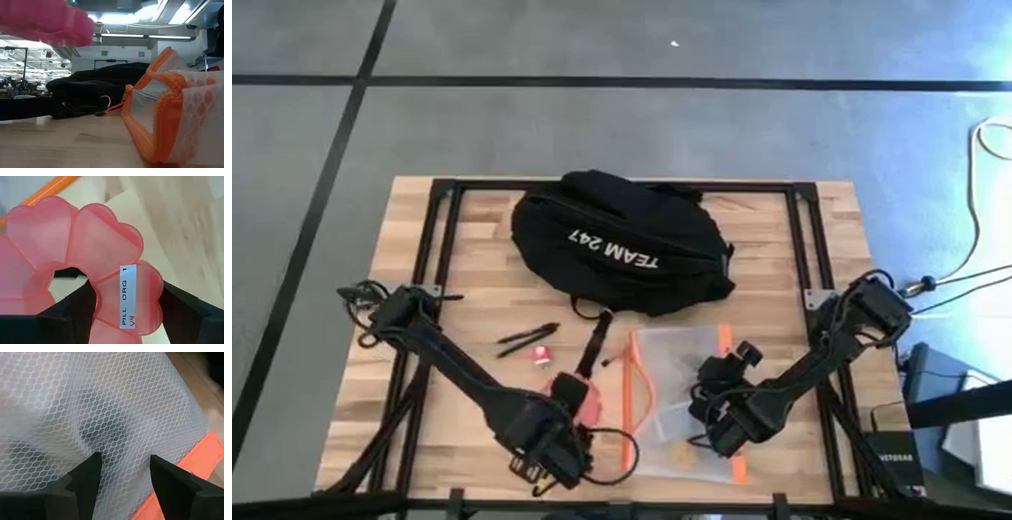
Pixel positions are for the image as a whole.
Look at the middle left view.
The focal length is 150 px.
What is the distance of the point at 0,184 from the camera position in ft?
0.700

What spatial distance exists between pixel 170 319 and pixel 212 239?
0.159 metres

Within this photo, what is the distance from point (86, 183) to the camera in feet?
0.642

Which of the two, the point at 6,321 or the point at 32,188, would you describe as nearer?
the point at 6,321

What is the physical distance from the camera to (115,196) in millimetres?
194

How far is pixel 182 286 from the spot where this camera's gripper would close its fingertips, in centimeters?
13.3

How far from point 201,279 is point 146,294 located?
0.148 meters

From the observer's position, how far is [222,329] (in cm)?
4.5

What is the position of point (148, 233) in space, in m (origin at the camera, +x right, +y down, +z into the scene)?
(0.047, -0.034, 0.199)

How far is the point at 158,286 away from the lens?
88mm

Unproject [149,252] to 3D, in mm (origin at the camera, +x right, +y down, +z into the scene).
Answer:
(50, -10, 204)

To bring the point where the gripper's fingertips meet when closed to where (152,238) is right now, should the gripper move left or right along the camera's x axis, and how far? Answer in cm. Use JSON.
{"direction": "right", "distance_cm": 4.6}

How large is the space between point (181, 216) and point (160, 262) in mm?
63

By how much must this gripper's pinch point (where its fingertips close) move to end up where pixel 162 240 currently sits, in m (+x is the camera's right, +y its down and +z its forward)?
(0.058, -0.046, 0.088)

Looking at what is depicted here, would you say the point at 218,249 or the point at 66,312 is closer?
the point at 66,312

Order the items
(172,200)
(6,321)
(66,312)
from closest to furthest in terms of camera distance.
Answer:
(6,321), (66,312), (172,200)

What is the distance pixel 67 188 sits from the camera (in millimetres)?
201

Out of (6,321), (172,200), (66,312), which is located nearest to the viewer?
(6,321)

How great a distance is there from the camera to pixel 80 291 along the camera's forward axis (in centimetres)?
8.2

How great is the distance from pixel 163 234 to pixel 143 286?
4.94 inches

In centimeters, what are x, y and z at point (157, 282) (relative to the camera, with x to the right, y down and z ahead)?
(2.6, 1.3, 8.8)

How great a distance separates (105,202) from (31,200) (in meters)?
0.106

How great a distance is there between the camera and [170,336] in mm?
75

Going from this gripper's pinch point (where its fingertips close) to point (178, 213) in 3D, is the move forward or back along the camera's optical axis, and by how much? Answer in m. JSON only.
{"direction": "forward", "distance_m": 0.078}

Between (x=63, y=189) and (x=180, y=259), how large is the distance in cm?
18.2

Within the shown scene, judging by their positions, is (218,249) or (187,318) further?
(218,249)

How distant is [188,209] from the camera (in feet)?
0.606
